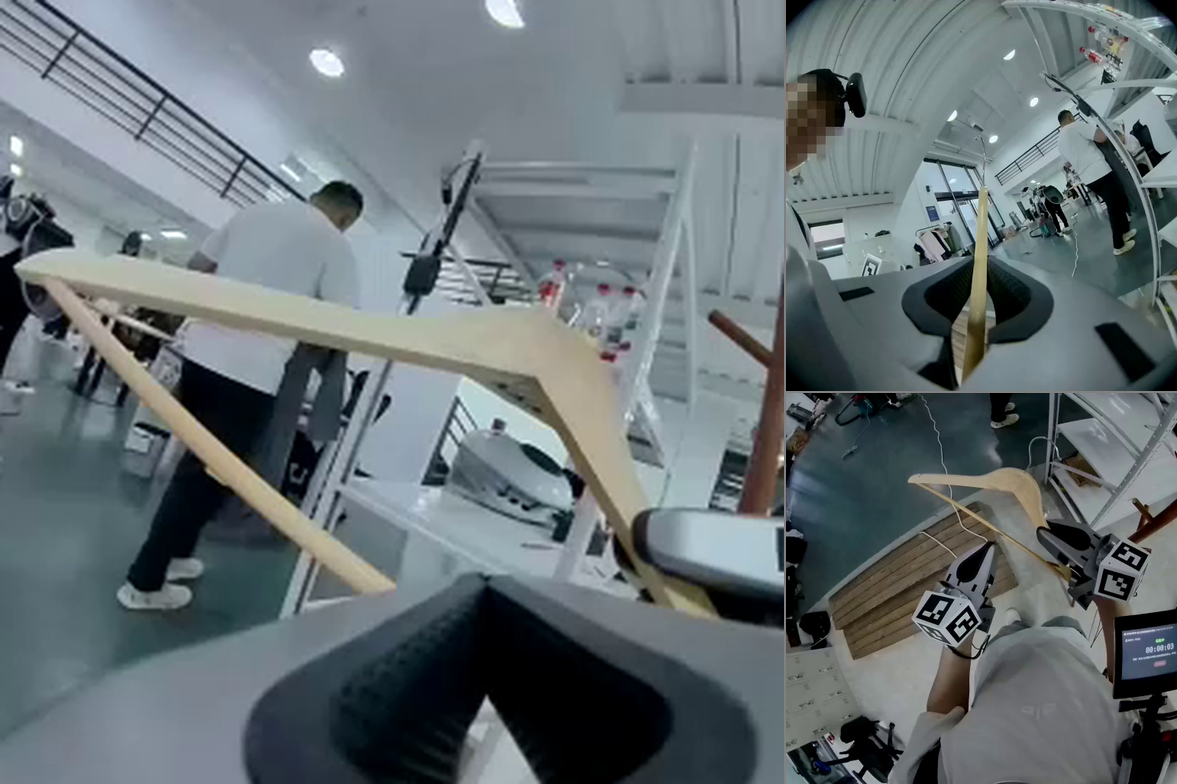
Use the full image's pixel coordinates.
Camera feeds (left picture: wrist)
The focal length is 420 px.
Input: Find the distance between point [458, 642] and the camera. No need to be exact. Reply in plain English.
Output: About 0.09 metres from the camera.
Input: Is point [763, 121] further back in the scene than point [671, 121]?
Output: nope
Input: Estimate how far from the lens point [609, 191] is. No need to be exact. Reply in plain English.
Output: Looks like 0.80 metres.
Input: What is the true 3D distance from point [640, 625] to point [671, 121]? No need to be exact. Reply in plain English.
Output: Looks like 2.00 metres.
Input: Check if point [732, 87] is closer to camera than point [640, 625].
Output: nope
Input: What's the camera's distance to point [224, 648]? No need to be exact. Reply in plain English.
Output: It's 0.08 metres away.
